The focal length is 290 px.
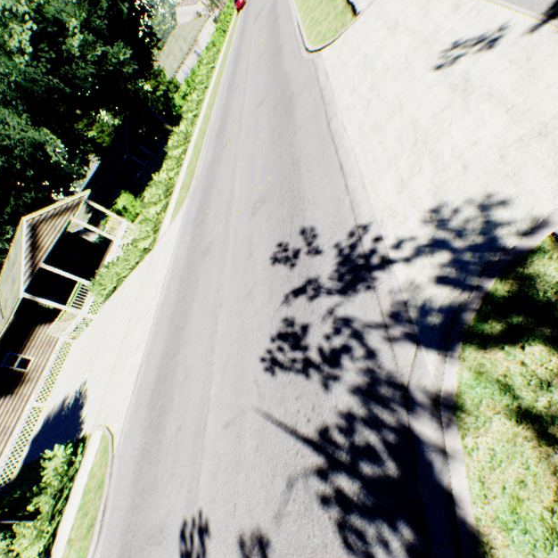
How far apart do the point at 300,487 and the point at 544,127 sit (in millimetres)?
5627

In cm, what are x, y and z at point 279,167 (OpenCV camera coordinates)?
(1, -352, 902)

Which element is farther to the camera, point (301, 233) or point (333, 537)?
point (301, 233)

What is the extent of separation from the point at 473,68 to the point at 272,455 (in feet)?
23.6

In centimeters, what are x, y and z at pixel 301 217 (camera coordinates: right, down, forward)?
(54, -147, 679)

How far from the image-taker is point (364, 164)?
592 centimetres

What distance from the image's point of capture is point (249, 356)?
5919 mm

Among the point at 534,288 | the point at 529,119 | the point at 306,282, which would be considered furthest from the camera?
the point at 306,282

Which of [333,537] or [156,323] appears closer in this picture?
[333,537]

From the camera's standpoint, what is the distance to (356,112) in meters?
7.00

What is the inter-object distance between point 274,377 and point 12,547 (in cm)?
1057

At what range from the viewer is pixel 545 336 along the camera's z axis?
105 inches

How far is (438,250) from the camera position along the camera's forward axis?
3.87 meters

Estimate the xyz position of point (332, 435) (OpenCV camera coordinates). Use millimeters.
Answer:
(728, 2120, 3836)

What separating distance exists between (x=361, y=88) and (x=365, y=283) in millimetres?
5699

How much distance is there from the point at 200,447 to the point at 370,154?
695cm

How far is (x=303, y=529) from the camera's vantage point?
11.8ft

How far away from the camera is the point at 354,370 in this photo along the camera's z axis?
4031mm

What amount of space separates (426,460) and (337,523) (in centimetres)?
135

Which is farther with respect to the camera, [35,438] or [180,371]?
[35,438]

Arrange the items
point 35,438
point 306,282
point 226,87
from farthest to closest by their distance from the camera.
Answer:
1. point 226,87
2. point 35,438
3. point 306,282

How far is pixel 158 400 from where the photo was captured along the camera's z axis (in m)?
8.04

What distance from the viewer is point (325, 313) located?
4.89 m
